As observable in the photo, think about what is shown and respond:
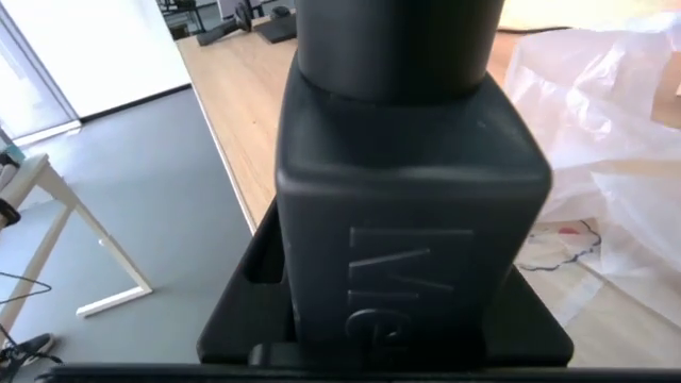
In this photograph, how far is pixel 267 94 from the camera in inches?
21.08

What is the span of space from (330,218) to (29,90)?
414.9cm

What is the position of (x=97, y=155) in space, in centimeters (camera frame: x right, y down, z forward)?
(-184.5, -27.2, 263.4)

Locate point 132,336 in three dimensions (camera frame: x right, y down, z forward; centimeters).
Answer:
(-77.3, 54.3, 129.2)

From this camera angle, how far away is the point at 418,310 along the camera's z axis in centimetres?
6.5

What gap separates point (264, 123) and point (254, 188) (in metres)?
0.138

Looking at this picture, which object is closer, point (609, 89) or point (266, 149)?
point (609, 89)

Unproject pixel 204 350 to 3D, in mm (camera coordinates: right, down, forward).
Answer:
(-26, 31, 67)

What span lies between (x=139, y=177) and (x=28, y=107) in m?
1.847

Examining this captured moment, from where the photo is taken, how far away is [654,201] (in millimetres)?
205

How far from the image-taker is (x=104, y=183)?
89.20 inches

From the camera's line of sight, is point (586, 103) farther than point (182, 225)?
No

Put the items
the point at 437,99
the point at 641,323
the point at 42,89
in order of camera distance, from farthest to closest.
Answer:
the point at 42,89, the point at 641,323, the point at 437,99

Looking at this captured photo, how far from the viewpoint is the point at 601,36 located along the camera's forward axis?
0.679ft

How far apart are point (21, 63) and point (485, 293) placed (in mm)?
4109

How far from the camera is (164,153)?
243.9 centimetres

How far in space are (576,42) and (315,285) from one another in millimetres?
242

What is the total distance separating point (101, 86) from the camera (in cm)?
321.9

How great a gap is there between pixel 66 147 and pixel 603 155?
3.643 meters

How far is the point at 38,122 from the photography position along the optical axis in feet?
10.420

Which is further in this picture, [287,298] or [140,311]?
[140,311]

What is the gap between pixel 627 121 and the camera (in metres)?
0.218

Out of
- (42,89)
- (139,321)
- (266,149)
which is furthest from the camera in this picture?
(42,89)
